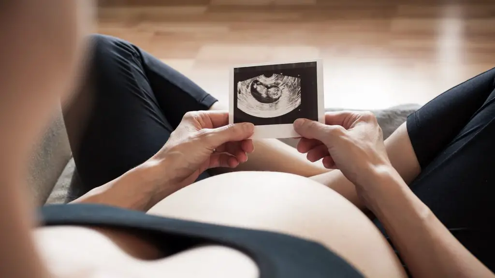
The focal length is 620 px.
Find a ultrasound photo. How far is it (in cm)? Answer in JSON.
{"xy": [276, 96], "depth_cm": 66.1}
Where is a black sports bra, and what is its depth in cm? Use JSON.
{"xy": [198, 233], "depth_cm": 44.9}
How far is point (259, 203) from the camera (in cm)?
53.3
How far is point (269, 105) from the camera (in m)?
0.659
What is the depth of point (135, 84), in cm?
70.7
